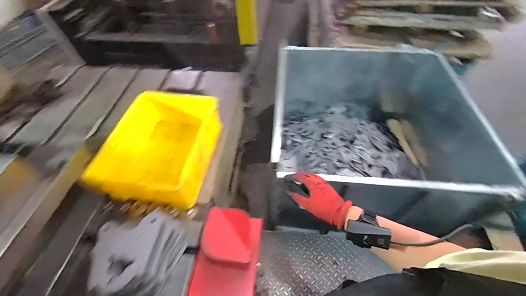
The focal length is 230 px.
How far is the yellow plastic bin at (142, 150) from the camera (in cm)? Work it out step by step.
Edges: (172, 92), (135, 200)
Actual size ≈ 35.7 cm
Size in pixels = √((172 - 135)² + (200 - 92)²) = 114 px
Distance from the camera = focal length · actual size / size in pixels = 230 · 35.7 / 114 = 72.0 cm
